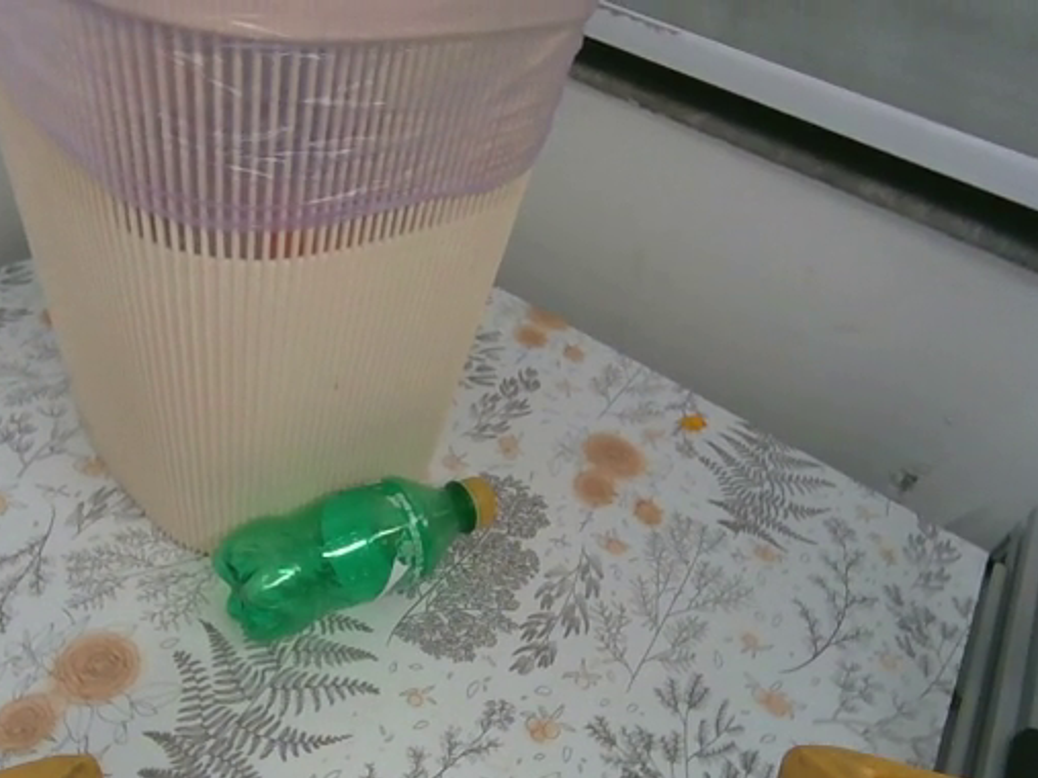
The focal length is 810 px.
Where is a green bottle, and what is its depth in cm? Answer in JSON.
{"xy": [342, 551], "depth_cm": 40.8}
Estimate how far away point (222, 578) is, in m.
0.41
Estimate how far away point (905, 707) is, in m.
0.47
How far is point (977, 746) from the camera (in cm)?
45.6
